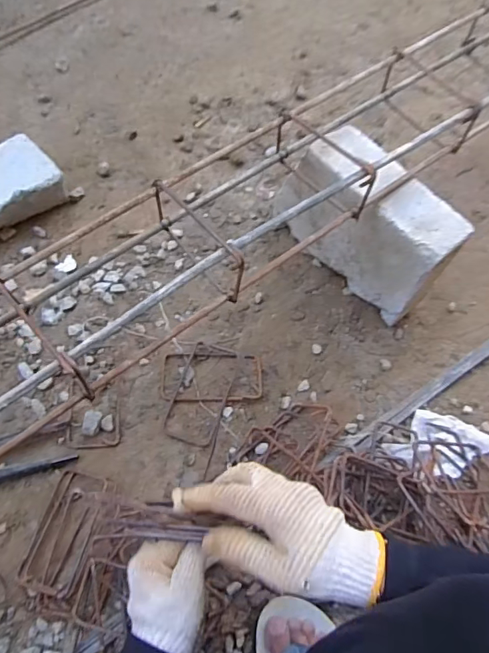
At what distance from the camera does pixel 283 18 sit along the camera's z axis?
1.110 metres

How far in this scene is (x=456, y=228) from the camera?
24.15 inches

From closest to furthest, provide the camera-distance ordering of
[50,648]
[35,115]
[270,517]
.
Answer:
[270,517], [50,648], [35,115]

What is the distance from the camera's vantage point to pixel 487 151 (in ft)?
3.186

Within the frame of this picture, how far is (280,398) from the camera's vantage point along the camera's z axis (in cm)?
70.7

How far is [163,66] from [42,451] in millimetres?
793

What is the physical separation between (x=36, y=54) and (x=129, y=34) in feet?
0.643

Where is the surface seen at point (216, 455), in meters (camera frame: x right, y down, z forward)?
(-0.040, 0.181, 0.663)

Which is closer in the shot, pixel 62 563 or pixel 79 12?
pixel 62 563

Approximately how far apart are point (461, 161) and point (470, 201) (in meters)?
0.088

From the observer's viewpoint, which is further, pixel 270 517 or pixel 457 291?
pixel 457 291

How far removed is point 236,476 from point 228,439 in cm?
26.0

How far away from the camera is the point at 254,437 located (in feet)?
2.174

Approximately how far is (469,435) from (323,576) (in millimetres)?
441

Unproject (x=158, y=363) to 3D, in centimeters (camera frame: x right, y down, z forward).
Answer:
(-12.9, 5.6, 70.8)

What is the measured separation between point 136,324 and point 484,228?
25.55 inches

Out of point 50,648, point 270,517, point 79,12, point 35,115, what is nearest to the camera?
point 270,517

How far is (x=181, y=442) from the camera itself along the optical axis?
66.7cm

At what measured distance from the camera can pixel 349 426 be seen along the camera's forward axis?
0.692 metres

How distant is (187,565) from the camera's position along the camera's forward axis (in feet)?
1.314

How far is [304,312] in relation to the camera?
778mm

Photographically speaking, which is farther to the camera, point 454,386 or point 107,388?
point 454,386

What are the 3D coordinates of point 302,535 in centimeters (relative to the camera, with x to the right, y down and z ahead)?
(4.4, 15.8, 35.6)
